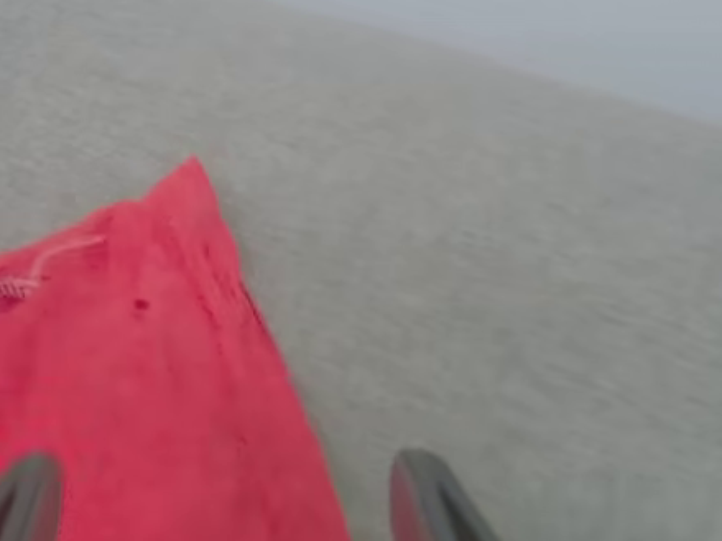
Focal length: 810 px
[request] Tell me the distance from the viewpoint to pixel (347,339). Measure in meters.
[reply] 0.230 meters
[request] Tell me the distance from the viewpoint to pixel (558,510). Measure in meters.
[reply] 0.211 meters
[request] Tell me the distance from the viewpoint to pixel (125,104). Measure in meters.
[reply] 0.276 meters
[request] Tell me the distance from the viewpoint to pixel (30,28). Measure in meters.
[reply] 0.296 meters
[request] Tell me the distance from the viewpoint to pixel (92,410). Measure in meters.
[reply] 0.207 meters
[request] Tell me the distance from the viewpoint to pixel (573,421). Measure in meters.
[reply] 0.225 meters
